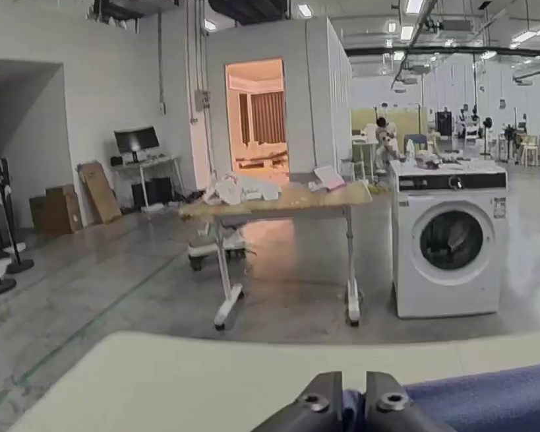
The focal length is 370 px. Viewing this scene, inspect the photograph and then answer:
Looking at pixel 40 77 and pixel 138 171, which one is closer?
pixel 40 77

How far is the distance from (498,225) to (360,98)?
6547mm

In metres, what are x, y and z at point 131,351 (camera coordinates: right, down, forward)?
(-0.392, 0.363, 0.957)

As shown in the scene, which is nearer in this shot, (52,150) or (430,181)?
(430,181)

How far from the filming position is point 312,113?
6.57 metres

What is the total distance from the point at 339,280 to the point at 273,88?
205.00 inches

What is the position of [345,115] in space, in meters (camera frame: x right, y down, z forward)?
(1.458, -2.016, 7.195)

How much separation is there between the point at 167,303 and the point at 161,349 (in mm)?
1650

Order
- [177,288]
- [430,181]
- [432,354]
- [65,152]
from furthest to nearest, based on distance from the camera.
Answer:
[65,152]
[177,288]
[430,181]
[432,354]

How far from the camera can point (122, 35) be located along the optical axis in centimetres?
572.9

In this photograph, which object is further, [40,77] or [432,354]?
[40,77]

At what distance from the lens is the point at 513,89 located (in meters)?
6.42

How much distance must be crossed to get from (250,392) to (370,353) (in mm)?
303

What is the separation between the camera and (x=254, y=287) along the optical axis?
2.66 metres

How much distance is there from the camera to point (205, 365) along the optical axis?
0.88 meters

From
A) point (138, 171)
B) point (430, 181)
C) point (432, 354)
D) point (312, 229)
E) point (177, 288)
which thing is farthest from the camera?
point (138, 171)

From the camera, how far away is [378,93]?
7492 mm

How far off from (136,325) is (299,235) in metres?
2.00

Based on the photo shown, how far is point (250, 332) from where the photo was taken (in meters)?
2.05

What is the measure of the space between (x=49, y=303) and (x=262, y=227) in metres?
2.39

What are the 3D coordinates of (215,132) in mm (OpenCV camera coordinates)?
(-1073, -1594, 7111)

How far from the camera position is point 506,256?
8.492 ft

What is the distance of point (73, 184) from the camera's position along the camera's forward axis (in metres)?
4.91
